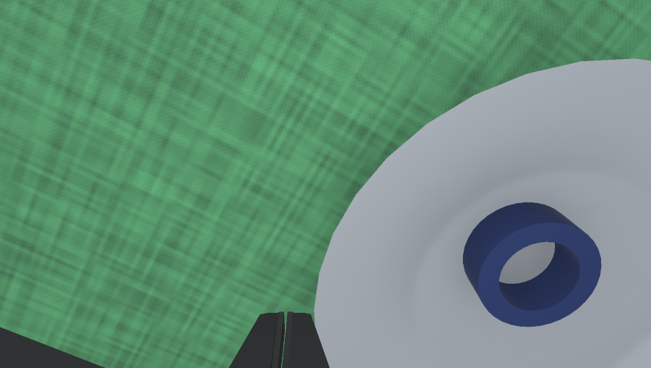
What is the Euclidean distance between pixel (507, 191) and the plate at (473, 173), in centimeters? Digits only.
2.1
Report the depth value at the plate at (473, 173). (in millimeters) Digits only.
167
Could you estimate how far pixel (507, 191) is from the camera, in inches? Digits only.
6.9
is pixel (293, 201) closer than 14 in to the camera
Yes.
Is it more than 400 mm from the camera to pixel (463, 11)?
No.
